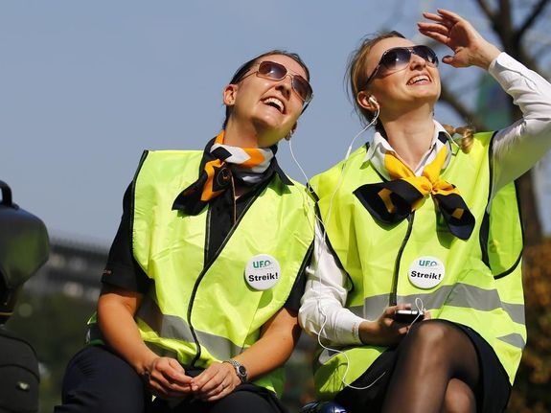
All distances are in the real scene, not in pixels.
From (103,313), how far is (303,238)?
35.8 inches

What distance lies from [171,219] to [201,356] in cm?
74

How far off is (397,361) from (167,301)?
111 cm

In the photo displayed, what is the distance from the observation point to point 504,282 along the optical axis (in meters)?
8.98

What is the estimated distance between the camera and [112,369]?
8.20m

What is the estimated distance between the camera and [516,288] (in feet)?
29.6

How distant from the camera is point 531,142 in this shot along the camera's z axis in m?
9.00

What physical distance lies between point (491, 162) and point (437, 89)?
516mm

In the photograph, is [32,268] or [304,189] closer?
[32,268]

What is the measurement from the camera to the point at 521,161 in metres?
9.16

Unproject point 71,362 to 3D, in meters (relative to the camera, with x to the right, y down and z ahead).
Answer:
(-0.75, 0.58, 8.55)

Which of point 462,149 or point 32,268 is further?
point 462,149

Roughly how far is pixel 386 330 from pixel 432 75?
1758mm

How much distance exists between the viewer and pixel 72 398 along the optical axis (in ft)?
26.1

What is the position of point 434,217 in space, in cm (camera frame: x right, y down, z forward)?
(61, 4, 891)

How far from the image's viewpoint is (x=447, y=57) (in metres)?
9.63

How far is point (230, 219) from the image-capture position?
9.09 meters

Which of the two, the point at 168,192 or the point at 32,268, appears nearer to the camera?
the point at 32,268

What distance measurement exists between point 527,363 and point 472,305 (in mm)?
18743

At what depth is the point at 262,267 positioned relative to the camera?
8876mm

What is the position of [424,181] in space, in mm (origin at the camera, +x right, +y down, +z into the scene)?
(579, -96, 8956)
